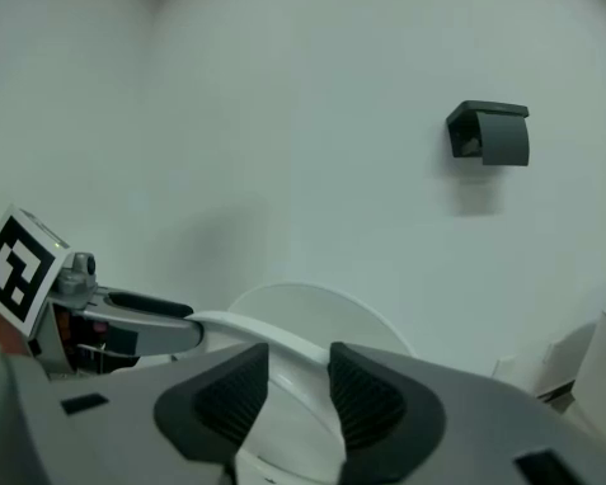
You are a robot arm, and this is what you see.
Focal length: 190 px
Relative to the camera, pixel (x=441, y=100) sits at a depth of 345 millimeters.
The camera depth at pixel (x=233, y=81) is 466 millimeters.
Pixel (x=271, y=165) and pixel (x=383, y=166) differ in depth, and the closer of them is pixel (x=383, y=166).
The camera depth at pixel (x=178, y=296) is 694 millimeters.
In camera coordinates, pixel (x=369, y=132) has a depth of 411 millimeters.
